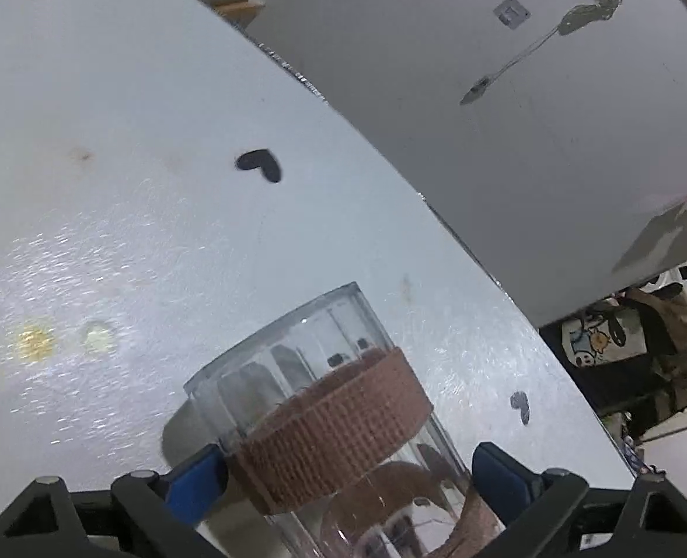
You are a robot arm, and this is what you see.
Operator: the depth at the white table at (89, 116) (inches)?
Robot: 7.6 inches
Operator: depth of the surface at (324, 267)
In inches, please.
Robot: 9.6 inches
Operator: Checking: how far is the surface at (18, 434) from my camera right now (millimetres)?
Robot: 116 millimetres
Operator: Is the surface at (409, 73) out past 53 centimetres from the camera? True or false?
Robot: true
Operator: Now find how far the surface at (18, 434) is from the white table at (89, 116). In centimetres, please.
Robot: 16.2 centimetres
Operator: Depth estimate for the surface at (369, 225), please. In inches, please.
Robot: 11.3 inches
